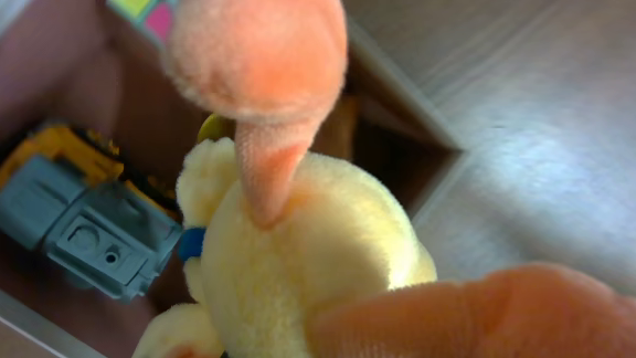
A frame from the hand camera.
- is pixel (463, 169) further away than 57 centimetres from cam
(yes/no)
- No
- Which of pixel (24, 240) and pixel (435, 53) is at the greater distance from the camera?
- Pixel (435, 53)
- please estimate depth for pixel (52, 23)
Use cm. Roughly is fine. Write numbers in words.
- Fifteen centimetres
